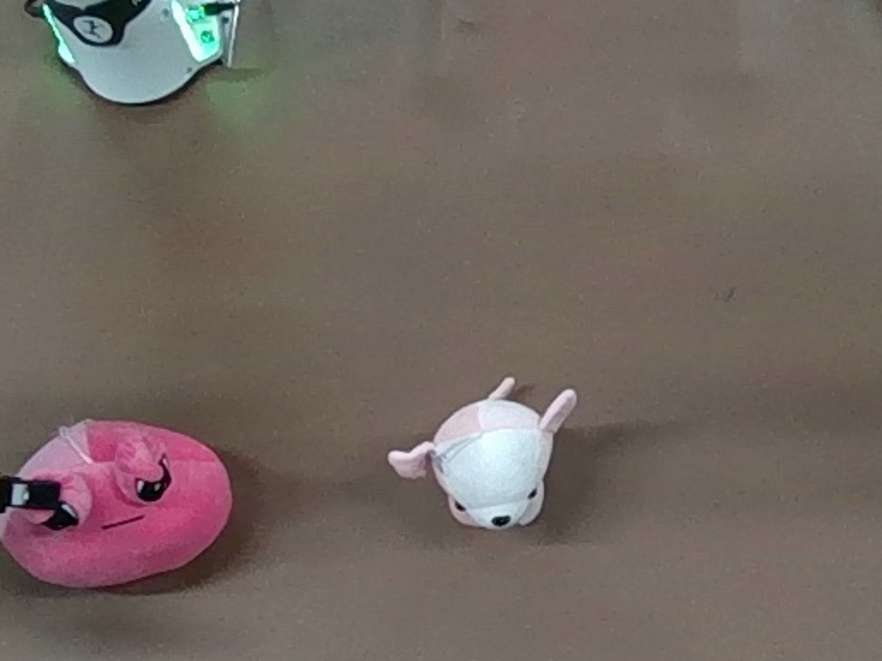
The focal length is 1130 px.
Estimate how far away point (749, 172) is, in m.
1.249
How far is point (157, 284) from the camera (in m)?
1.214
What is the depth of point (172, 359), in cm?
118.4
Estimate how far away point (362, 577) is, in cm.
109.8
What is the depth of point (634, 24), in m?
1.311
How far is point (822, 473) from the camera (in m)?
1.121
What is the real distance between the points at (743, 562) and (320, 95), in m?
0.715
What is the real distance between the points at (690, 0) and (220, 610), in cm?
86.0
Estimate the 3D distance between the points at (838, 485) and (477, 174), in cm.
52.0
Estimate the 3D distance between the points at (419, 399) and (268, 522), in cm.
19.4
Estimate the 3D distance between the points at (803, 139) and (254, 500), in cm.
71.0
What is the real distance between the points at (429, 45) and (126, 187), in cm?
37.9
